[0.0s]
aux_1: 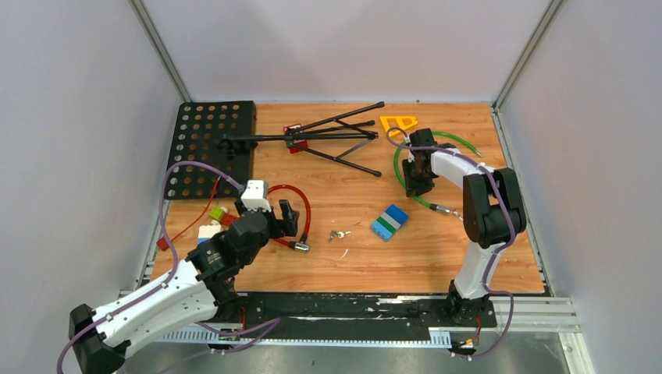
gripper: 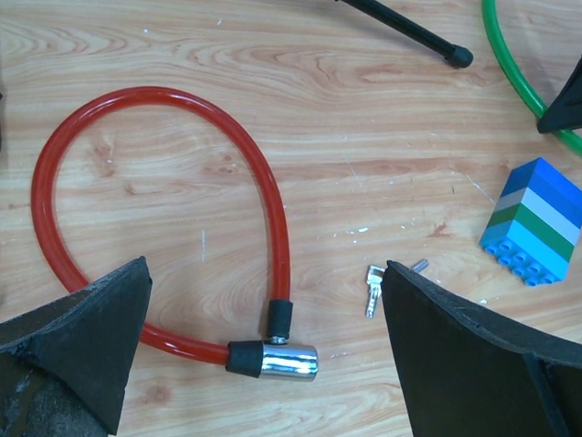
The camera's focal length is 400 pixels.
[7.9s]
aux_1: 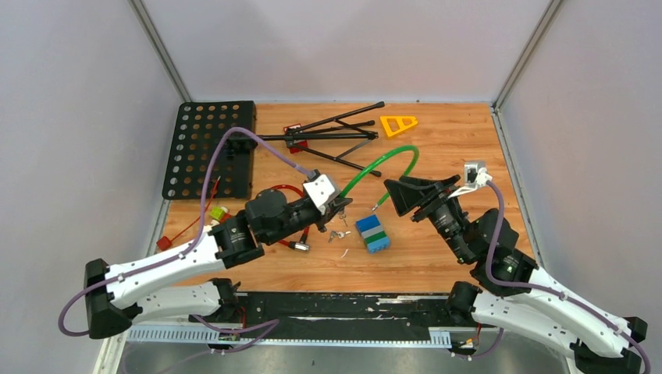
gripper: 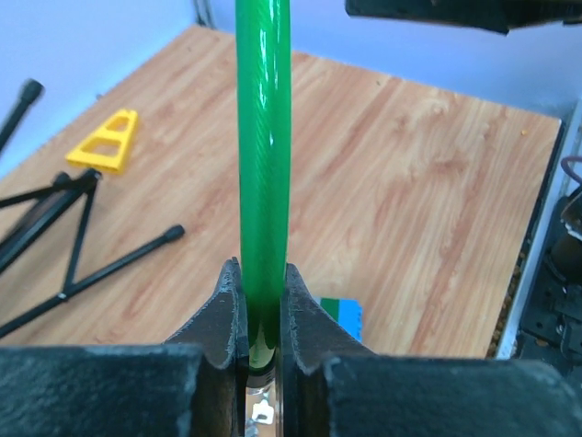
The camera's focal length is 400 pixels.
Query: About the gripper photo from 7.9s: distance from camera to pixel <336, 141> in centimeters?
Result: 60.0 centimeters.
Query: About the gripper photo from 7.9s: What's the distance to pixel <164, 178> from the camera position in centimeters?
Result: 57.7 centimeters.
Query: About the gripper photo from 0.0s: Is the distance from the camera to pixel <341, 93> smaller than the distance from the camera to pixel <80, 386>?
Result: No.
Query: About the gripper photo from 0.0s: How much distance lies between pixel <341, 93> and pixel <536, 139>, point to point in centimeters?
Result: 22.3 centimeters.
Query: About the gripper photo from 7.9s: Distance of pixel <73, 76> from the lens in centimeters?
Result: 66.3 centimeters.
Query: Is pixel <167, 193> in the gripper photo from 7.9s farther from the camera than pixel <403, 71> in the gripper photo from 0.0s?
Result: Yes.
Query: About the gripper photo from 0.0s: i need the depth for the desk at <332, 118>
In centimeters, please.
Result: 35.5 centimeters.
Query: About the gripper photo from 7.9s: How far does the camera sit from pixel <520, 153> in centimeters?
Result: 56.8 centimeters.
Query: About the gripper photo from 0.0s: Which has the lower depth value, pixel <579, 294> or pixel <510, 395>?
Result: Pixel <510, 395>.
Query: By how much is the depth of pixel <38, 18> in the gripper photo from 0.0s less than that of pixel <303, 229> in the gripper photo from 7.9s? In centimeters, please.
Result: 21.6 centimeters.
